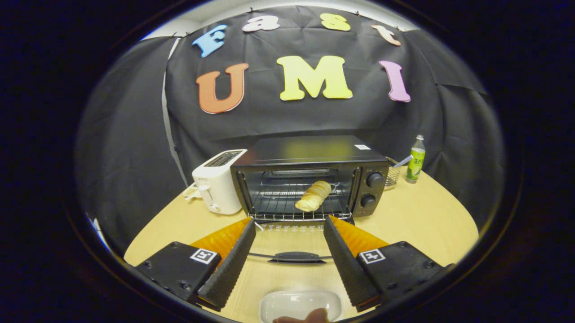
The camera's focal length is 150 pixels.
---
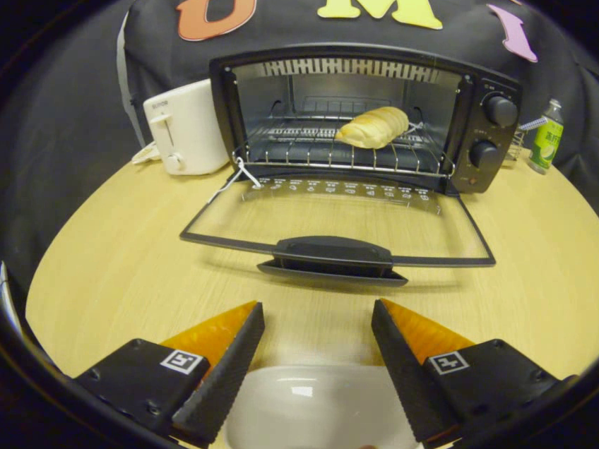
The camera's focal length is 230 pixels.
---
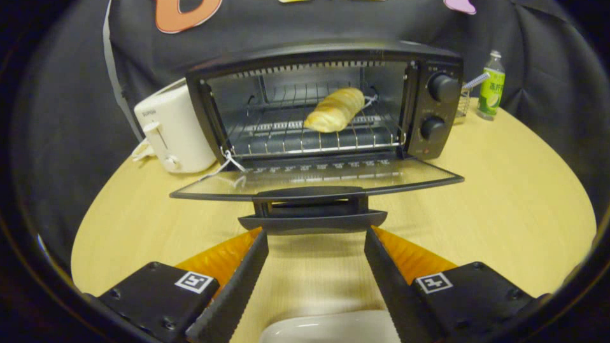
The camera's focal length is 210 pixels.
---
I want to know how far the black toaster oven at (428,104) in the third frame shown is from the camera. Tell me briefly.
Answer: Roughly 7.9 in from the viewpoint.
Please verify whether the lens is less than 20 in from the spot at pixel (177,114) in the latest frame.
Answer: yes
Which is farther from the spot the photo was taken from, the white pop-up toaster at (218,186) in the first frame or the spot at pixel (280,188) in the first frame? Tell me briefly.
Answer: The spot at pixel (280,188) in the first frame is the more distant one.
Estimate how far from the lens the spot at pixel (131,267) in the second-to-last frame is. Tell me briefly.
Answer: 7.4 in, roughly.
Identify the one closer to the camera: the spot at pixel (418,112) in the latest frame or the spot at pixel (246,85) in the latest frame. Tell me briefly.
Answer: The spot at pixel (418,112) in the latest frame is nearer the lens.
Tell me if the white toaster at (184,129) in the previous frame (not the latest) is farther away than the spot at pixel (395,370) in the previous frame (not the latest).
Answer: yes
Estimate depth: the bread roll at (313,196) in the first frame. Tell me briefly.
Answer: It's about 11.5 in away.
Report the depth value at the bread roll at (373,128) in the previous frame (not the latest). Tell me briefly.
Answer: Around 7.9 in.
